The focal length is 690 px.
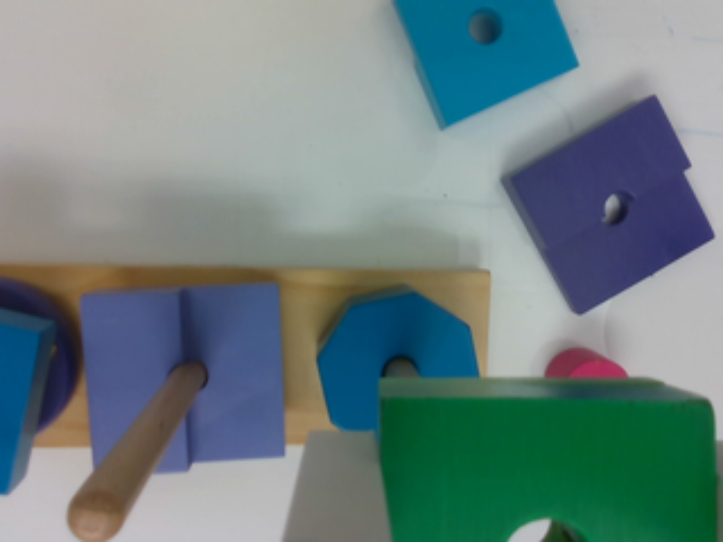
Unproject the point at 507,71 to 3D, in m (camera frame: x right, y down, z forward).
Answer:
(0.068, -0.094, 0.327)

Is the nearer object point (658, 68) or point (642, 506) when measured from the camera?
point (642, 506)

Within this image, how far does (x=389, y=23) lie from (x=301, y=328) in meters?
0.15

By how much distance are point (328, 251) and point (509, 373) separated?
0.11 metres

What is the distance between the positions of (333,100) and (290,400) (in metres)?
0.15

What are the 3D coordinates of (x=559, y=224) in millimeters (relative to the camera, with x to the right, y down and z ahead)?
(96, -22, 340)

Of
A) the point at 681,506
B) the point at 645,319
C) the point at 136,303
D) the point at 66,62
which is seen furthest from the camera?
the point at 645,319

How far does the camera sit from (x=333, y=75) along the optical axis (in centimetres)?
34.0

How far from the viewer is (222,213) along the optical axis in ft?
1.13

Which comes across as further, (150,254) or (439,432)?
(150,254)

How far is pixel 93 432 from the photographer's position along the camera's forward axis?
290 millimetres

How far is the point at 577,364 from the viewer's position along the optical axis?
1.133ft

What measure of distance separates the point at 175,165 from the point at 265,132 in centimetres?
4.7

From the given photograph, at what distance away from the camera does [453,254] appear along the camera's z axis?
13.95 inches

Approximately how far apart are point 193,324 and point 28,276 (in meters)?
0.09

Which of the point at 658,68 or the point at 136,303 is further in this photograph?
the point at 658,68

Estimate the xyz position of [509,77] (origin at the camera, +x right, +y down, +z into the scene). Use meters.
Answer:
(0.069, -0.091, 0.328)

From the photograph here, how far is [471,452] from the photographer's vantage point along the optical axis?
10.8 centimetres

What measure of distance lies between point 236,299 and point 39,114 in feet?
0.45

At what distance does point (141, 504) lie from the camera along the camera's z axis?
1.174 feet

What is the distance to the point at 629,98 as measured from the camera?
0.35 m

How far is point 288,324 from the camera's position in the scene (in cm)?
33.1

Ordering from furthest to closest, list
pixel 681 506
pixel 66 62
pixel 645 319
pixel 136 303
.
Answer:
pixel 645 319
pixel 66 62
pixel 136 303
pixel 681 506
